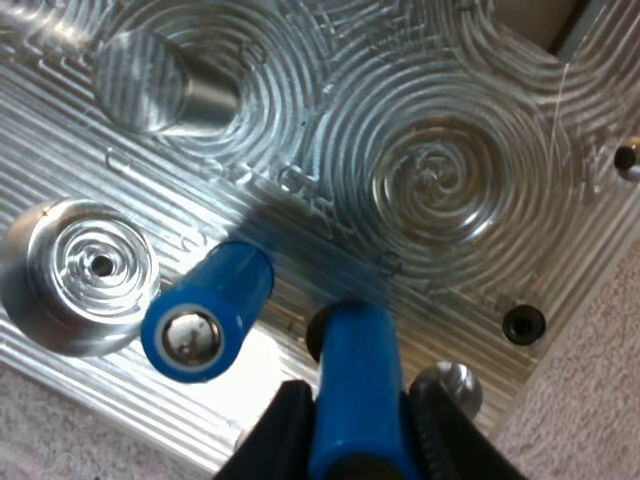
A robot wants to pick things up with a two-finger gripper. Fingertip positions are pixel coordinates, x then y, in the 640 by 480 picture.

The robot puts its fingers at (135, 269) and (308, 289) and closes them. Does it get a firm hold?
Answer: Yes

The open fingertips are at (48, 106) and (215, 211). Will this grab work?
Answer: No

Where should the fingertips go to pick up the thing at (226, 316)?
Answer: [[143, 240], [297, 341]]

